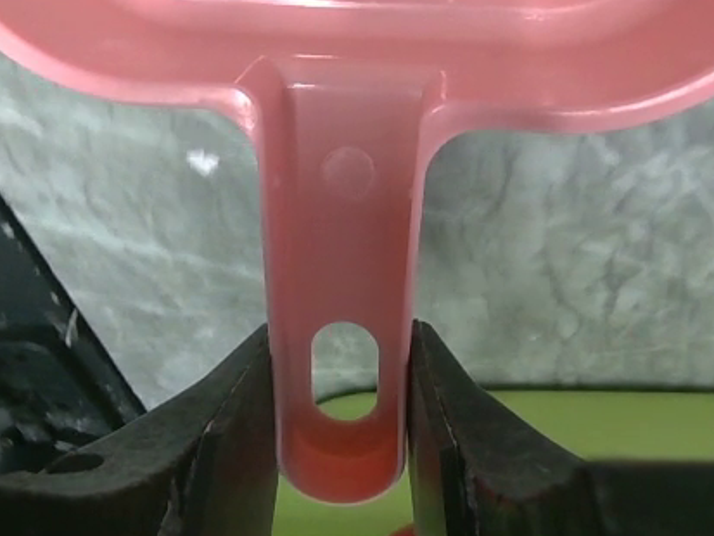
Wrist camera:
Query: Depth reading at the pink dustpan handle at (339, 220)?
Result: Approximately 108 millimetres
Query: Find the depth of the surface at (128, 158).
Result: Approximately 207 millimetres
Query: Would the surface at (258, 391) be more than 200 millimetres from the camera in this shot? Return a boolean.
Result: False
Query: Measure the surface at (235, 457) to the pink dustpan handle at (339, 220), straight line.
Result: Approximately 40 millimetres
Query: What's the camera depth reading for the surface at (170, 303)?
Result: Approximately 261 millimetres
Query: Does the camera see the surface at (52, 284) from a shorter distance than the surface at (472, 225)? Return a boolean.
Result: False
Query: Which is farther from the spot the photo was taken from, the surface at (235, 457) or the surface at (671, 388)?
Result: The surface at (671, 388)
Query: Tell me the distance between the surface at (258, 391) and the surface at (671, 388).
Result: Approximately 224 millimetres
